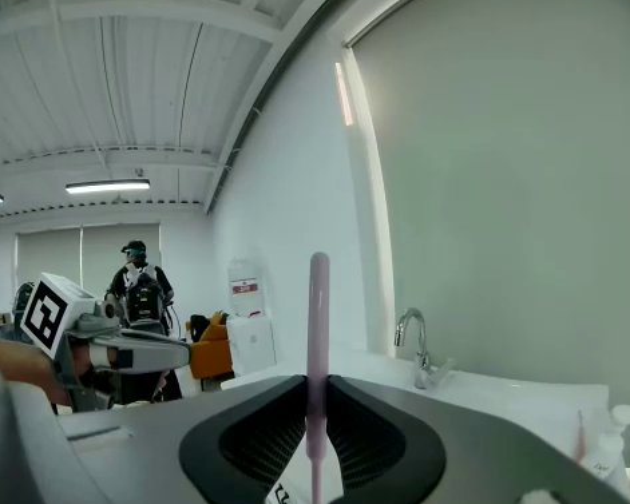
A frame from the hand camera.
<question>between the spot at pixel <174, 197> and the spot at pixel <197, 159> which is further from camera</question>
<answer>The spot at pixel <174, 197> is further.</answer>
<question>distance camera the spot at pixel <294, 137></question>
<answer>Looks like 3.9 feet.</answer>
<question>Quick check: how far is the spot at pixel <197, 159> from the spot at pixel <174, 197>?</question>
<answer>roughly 4.9 feet</answer>
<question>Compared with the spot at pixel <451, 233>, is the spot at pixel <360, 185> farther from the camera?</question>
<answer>yes</answer>
